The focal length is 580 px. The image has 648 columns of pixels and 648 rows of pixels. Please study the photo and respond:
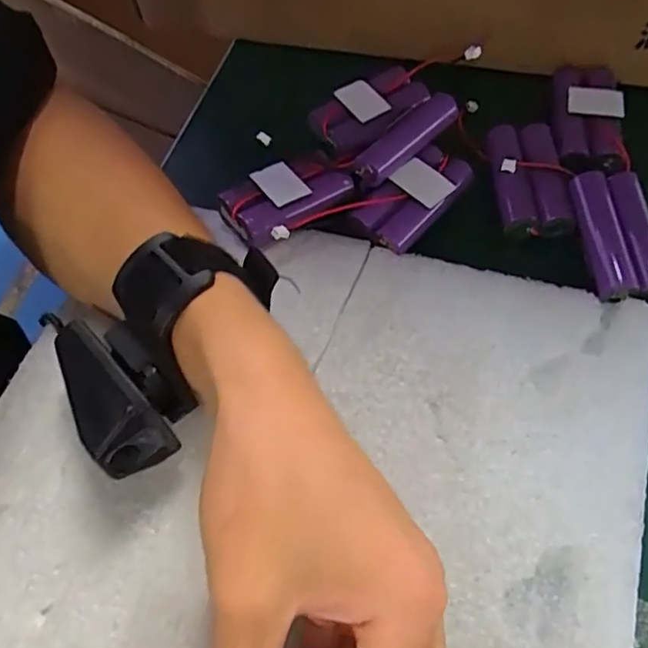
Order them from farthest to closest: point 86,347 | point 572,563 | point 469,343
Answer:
point 469,343 > point 86,347 > point 572,563

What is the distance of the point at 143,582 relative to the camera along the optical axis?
0.753ft

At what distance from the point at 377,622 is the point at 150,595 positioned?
0.360 feet

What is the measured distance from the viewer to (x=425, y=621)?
15.8 centimetres

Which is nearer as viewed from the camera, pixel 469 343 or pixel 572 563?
pixel 572 563

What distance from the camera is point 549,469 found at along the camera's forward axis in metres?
0.237

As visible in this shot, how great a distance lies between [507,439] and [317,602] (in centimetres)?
11.8

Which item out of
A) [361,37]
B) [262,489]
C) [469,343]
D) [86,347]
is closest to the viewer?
[262,489]

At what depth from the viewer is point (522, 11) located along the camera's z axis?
1.124ft

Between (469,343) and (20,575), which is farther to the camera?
(469,343)

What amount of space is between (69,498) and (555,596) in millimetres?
198

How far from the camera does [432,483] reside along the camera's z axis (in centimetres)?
23.8

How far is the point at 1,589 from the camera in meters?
0.227

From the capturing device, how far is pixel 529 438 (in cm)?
24.3

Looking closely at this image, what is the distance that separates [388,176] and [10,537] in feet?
0.789

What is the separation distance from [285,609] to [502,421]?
129mm

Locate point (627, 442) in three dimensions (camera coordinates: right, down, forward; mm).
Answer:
(129, 51, 242)

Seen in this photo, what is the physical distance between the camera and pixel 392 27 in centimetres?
43.3

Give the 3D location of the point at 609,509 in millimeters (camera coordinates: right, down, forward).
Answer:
(115, 75, 228)

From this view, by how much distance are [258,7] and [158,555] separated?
39.4 centimetres

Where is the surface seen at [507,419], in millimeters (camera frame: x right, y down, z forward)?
(79, 41, 248)

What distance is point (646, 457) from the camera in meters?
0.240

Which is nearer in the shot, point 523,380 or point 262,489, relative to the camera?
point 262,489
